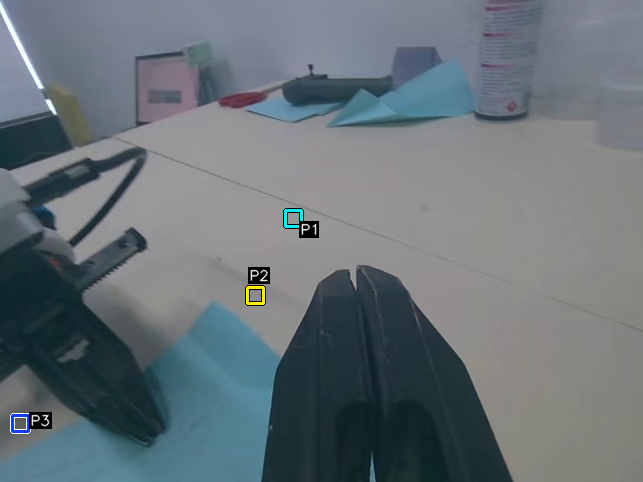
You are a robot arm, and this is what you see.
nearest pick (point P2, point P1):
point P2
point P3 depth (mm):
196
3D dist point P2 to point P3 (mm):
138
